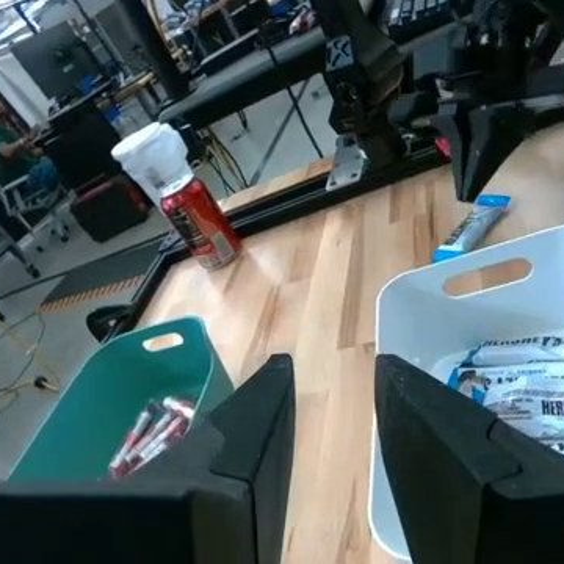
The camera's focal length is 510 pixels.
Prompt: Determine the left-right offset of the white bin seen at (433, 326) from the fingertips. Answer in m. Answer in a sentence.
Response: The TCP must translate sideways to align with the white bin seen at (433, 326), by 0.091m to the right.

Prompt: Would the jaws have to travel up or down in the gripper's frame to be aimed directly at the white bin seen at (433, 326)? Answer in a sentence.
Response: For pointing at the white bin seen at (433, 326), the required vertical shift in gripper coordinates is down.

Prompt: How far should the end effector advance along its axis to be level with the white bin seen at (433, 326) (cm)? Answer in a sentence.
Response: Along where the gripper points, the separation between its tips and the white bin seen at (433, 326) is 23.3cm.

